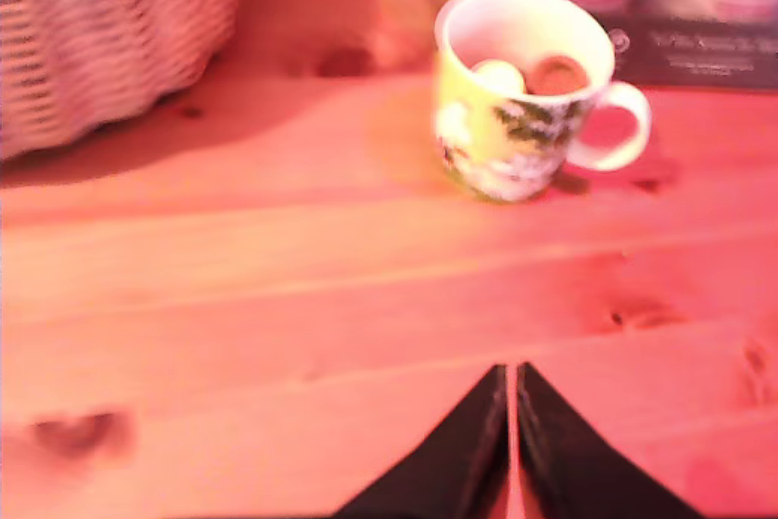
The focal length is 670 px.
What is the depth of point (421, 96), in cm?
39.5
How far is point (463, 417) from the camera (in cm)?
10.4
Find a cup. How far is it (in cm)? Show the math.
Pixel: (505, 143)
Opposite edges: (436, 114), (614, 57)
Size in the image = √((614 − 436)² + (114 − 57)²) = 187 px
Actual size ≈ 8.9 cm
Distance = focal length × actual size ÷ size in the image = 670 × 8.9 ÷ 187 = 31.9 cm
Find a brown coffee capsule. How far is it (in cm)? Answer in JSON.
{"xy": [556, 75], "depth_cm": 34.8}
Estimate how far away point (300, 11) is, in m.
0.421
